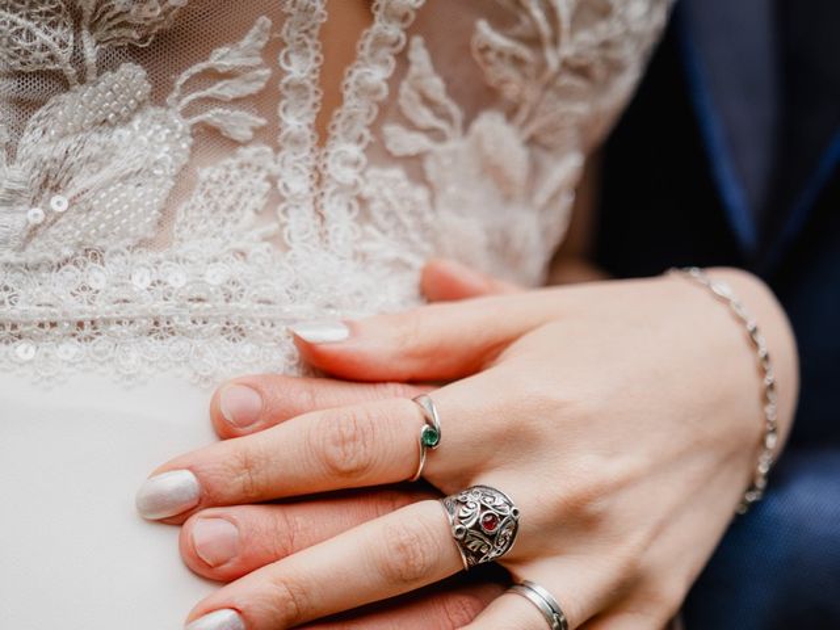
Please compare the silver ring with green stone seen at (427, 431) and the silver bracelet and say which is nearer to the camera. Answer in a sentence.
For the silver ring with green stone seen at (427, 431) versus the silver bracelet, closer to the camera is the silver ring with green stone.

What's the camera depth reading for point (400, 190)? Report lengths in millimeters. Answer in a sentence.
From the viewpoint of this photo, point (400, 190) is 279 millimetres away.

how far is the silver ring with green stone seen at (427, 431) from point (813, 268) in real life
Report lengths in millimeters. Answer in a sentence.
A string stretched from point (813, 268) to the silver ring with green stone seen at (427, 431) would measure 188 millimetres.

